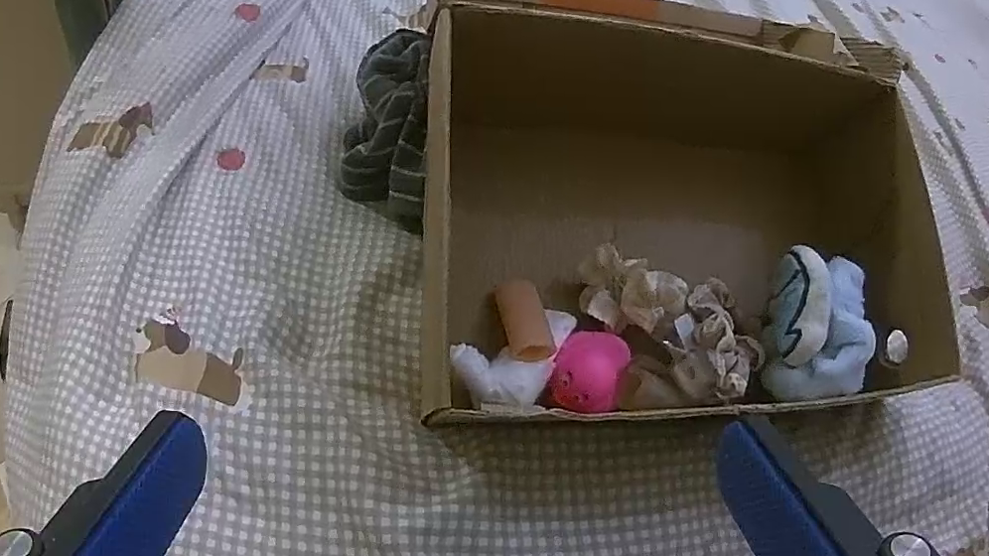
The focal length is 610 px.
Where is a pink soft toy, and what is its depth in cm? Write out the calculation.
Pixel: (592, 360)
Endpoints: (554, 360), (621, 381)
Span in pixels = sqrt((621 - 554)^2 + (381 - 360)^2) = 70 px
Actual span: about 3.5 cm
Depth = focal length * actual span / span in pixels = 610 * 3.5 / 70 = 30.5 cm
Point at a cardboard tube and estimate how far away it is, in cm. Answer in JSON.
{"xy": [519, 303], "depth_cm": 31.5}
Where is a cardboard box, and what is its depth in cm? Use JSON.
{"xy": [702, 141], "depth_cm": 37.8}
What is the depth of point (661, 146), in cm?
38.0
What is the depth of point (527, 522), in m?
0.25
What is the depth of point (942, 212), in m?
0.42
